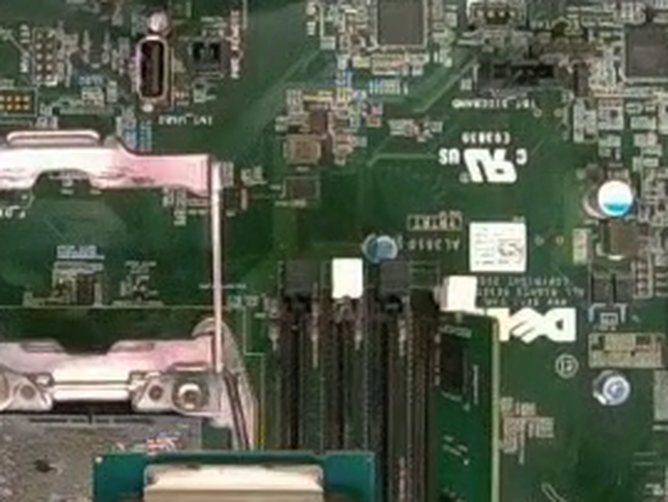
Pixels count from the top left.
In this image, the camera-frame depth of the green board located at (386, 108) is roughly 235mm.
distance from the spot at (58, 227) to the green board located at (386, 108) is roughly 82mm
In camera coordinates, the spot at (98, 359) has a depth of 221mm.
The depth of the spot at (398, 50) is 236mm.
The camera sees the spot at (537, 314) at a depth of 240mm.
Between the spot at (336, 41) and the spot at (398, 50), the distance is 15mm.
